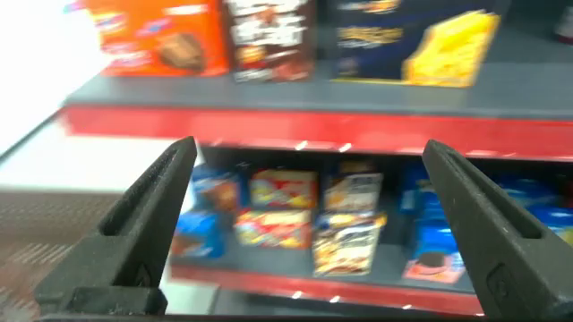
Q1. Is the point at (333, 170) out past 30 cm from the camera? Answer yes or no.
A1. yes

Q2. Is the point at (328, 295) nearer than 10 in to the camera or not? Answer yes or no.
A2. no

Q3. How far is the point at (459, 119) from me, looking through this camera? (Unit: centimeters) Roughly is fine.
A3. 32 cm

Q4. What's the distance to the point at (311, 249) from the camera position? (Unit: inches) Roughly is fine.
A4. 25 in

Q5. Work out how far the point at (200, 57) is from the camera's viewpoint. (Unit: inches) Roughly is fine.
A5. 15 in

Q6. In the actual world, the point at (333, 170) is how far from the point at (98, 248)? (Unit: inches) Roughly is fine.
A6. 21 in

